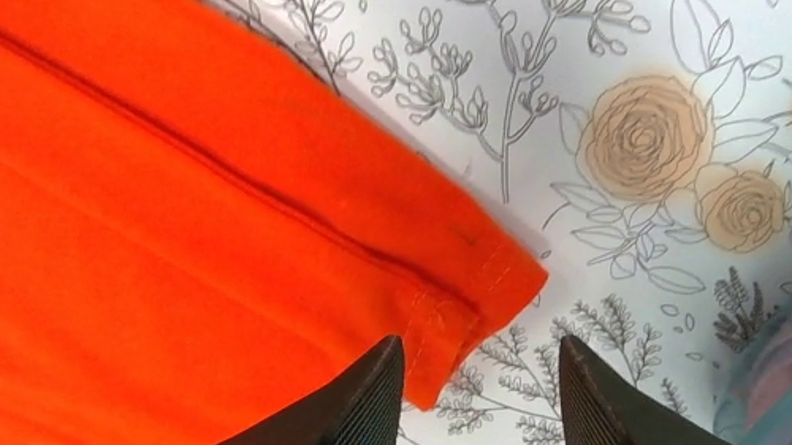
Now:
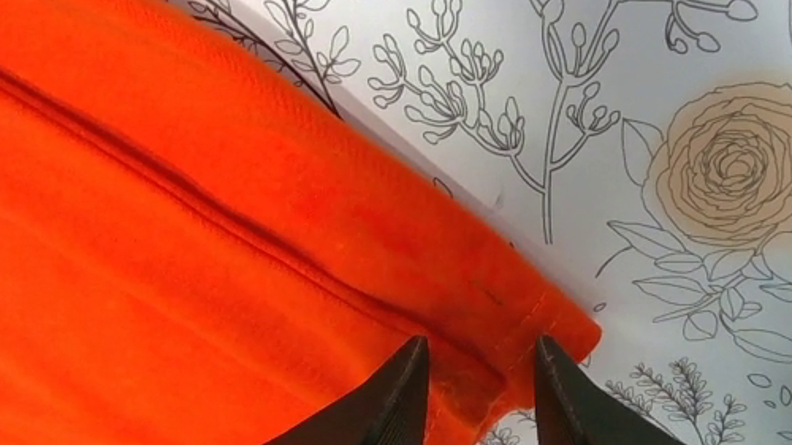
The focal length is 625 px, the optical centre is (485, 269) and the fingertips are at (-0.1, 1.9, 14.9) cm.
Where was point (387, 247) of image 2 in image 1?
[382, 207]
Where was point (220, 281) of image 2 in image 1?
[241, 238]
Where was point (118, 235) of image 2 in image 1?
[151, 202]
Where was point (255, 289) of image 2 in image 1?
[271, 244]
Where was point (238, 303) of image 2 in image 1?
[256, 257]
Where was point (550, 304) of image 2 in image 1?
[508, 254]
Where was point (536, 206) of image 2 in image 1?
[496, 172]
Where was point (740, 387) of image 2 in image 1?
[655, 316]
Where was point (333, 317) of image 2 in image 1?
[337, 264]
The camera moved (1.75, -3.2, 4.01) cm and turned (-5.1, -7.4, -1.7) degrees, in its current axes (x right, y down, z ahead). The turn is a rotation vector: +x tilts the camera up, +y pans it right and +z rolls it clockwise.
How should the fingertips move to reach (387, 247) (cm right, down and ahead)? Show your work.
Same point in image 1: (382, 207)
Lens distortion: small
Corrected for the turn = (382, 207) rotated by (5.1, 7.4, 1.7) degrees = (466, 149)
Disparity in y = 149 − 247 = -98 px
Pixels from centre = 149 − 269 = -120 px
Depth = (focal length × move down − pixels from centre × move ahead) / disparity = (625 × (-3.2) − (-120) × 4.01) / (-98) = (-2000 − (-481.2)) / (-98) = -1518.8 / (-98) = 15.5 cm
Right of the camera = (x − centre x) × depth / focal length = (387 − 485) × 15.5 / 625 = -2.4 cm
Down from the camera = (y − centre y) × depth / focal length = (247 − 269) × 15.5 / 625 = -0.5 cm
Offset = (right, down, depth) − fingertips = (-2.4, -0.5, 15.5) − (-0.1, 1.9, 14.9) = (-2.3, -2.4, 0.6) cm
Between the fingers? no
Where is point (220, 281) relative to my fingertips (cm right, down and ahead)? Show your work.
Same point in image 1: (241, 238)
Lens distortion: small
Corrected for the turn = (241, 238) rotated by (5.1, 7.4, 1.7) degrees = (330, 178)
Disparity in x = 330 − 220 = 110 px
Pixels from centre = 330 − 485 = -155 px
Depth = (focal length × move right − pixels from centre × move ahead) / disparity = (625 × 1.75 − (-155) × 4.01) / 110 = (1093.75 − (-621.55)) / 110 = 1715.3 / 110 = 15.6 cm
Right of the camera = (x − centre x) × depth / focal length = (220 − 485) × 15.6 / 625 = -6.6 cm
Down from the camera = (y − centre y) × depth / focal length = (281 − 269) × 15.6 / 625 = 0.3 cm
Offset = (right, down, depth) − fingertips = (-6.6, 0.3, 15.6) − (-0.1, 1.9, 14.9) = (-6.5, -1.6, 0.7) cm
Between the fingers? no
